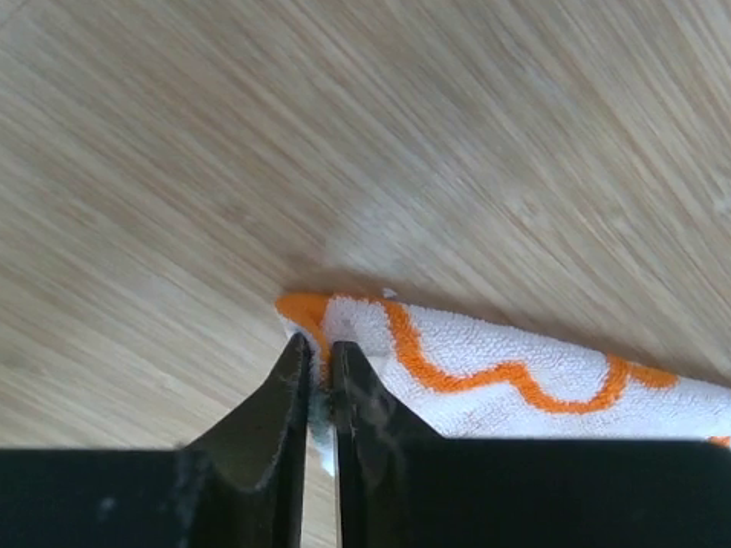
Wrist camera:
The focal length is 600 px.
(1) In this image, which is closer: the surface at (37, 29) or the surface at (66, 349)?
Solution: The surface at (37, 29).
(2) Distance of the surface at (224, 314) from the lens?
Solution: 15.6 cm.
(3) the surface at (150, 25) further than 16 cm from cam
Solution: No.
